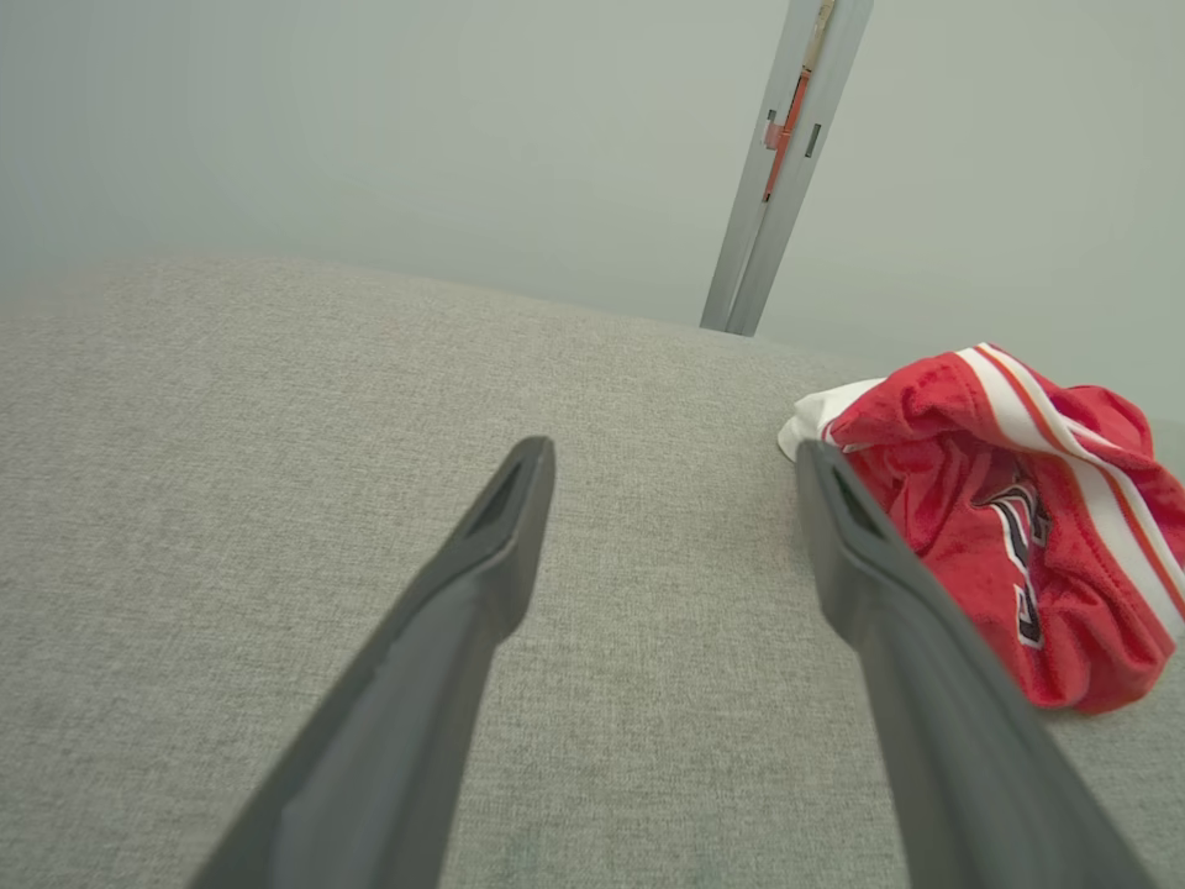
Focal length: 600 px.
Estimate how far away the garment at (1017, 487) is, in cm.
20.5
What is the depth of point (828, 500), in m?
0.088
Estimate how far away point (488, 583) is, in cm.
7.7
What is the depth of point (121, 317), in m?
0.312
